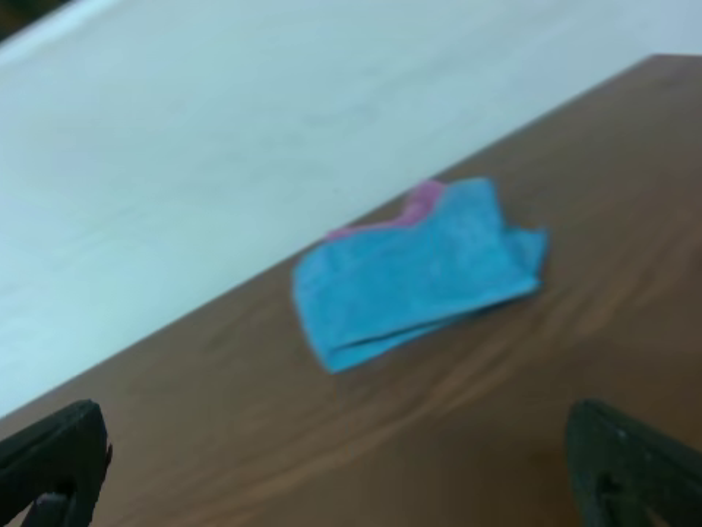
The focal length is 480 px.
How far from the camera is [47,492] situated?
7.6 centimetres

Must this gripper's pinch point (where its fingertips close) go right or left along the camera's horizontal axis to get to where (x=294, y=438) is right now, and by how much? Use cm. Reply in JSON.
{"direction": "left", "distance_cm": 4.1}

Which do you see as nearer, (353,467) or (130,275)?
(353,467)

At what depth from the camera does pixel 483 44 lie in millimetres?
579

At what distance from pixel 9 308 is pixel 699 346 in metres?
0.74

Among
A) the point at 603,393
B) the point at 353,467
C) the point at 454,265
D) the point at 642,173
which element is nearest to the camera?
the point at 603,393

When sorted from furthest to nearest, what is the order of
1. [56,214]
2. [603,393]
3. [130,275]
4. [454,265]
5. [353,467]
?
[130,275]
[56,214]
[454,265]
[353,467]
[603,393]

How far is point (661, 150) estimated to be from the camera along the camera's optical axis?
1.557 ft

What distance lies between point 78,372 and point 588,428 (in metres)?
0.73

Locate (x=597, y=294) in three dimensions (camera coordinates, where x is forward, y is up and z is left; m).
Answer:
(0.366, -0.024, -0.186)

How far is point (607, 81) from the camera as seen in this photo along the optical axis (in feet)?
2.08

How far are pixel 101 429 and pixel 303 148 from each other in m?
0.53

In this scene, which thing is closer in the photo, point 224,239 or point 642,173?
point 642,173

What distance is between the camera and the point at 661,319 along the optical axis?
1.067ft

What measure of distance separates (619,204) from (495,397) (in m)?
0.23

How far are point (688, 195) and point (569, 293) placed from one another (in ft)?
0.46

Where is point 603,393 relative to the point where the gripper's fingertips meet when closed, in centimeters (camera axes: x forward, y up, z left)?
(20.6, -4.6, -16.1)

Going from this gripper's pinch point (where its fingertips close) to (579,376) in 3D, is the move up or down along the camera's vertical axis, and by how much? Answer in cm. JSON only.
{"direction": "down", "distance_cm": 4.0}

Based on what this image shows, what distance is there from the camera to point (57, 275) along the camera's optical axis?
1.981ft

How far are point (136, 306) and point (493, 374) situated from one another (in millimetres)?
495

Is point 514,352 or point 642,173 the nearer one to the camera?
point 514,352

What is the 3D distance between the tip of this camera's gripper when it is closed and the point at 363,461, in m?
0.26

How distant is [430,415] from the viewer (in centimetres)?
34.4

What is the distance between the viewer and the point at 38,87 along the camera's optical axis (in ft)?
1.67

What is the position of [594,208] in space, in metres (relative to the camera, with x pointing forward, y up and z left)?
(0.447, 0.051, -0.224)

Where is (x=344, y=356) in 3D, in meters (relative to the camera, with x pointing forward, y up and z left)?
(0.424, -0.083, 0.006)

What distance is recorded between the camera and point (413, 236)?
0.44m
